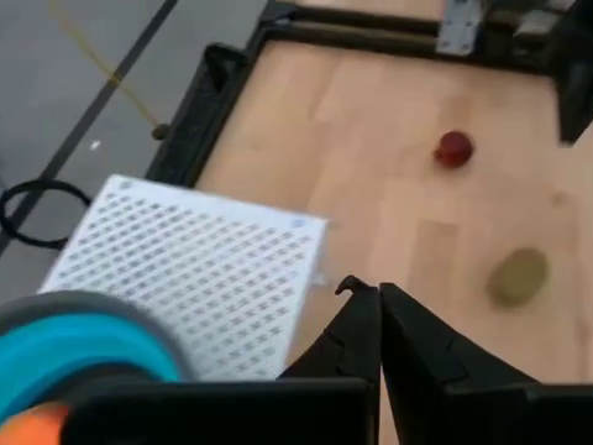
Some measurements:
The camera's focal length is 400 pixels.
Q1. How far back from the point at [465, 296] is the point at [466, 90] along the optical axis (centimeters)?
A1. About 14.1cm further away.

Q2. How far back from the point at [533, 362] is the point at [311, 118] along the optical axis (centimeters)?
A2. About 19.8cm further away.

Q3. How far back from the point at [508, 260] is the point at [414, 119] along the optical axis (centimeters)?
A3. About 15.2cm further away.

Q4. How far away does the point at [538, 88] sit from the point where this was shot (centimeters)?
A4. The depth is 55.8cm.

Q5. Could you work out the distance between the point at [311, 118] and the point at [538, 88] (centimeters)?
A5. Just about 33.9cm.

